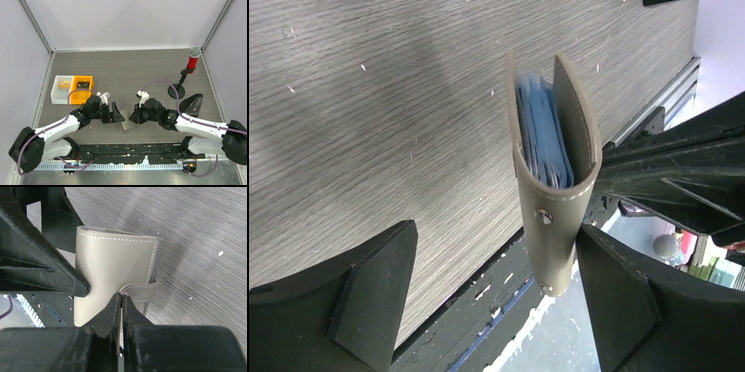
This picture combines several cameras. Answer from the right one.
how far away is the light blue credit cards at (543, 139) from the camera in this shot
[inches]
4.7 inches
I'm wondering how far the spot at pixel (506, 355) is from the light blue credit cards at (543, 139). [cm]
28.9 centimeters
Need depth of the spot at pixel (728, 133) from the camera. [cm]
14.1 centimeters
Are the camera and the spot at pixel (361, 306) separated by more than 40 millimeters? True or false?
True
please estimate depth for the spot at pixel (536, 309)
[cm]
36.4 centimeters
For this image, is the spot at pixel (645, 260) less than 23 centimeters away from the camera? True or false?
True
